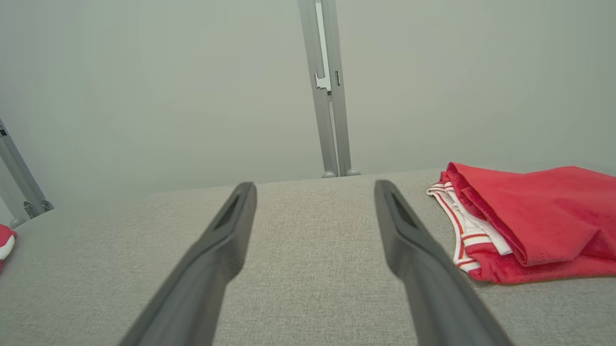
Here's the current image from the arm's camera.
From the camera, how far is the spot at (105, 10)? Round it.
0.69 meters or so.
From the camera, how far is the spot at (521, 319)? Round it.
0.23 meters or so.
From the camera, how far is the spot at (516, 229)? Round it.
0.26 meters or so.
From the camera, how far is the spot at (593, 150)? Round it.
0.70 meters or so.
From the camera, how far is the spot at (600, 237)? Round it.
0.25 meters or so.
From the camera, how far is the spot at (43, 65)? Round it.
0.76 meters or so.
